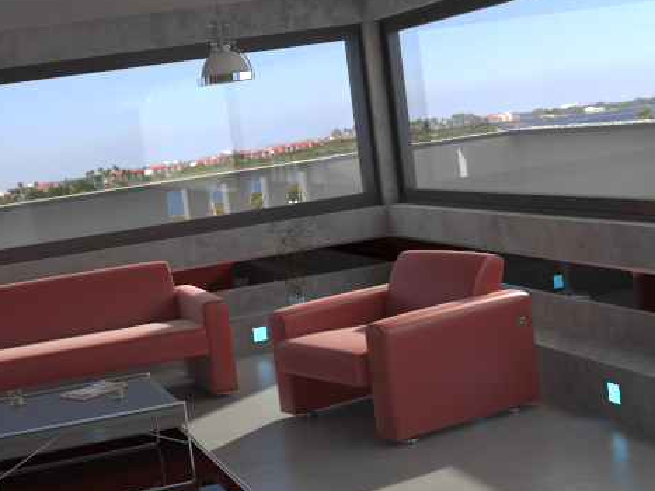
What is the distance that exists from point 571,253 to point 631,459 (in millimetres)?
1891

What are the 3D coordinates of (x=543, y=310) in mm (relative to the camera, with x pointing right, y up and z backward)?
(1357, -416, -8127)

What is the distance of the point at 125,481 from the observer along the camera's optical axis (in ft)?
21.6

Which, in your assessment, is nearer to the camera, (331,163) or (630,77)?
(630,77)

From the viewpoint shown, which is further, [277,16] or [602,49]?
[277,16]

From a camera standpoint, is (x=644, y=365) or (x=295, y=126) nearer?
(x=644, y=365)

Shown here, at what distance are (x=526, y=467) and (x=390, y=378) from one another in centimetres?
88

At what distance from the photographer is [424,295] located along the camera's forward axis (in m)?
7.47

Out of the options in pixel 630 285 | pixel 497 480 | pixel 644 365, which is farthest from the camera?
pixel 630 285

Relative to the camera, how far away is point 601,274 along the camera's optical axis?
7418 millimetres

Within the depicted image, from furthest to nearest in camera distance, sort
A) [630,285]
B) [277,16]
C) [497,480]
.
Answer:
[277,16] > [630,285] > [497,480]

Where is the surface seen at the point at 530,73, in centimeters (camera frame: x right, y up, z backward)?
(129, 110, -820)

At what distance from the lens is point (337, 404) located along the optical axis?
777 cm

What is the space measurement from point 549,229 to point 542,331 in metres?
0.64

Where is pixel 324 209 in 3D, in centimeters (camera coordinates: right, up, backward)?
(-3, 29, -1025)

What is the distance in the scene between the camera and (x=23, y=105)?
9449 millimetres

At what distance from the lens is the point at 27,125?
9.47 m

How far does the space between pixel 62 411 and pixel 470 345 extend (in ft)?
7.32

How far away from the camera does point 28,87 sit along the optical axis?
9.46 metres

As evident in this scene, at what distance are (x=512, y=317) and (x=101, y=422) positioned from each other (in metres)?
2.36

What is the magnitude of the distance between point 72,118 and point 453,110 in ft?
9.56

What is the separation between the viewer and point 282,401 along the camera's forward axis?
24.7 ft

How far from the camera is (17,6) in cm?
697
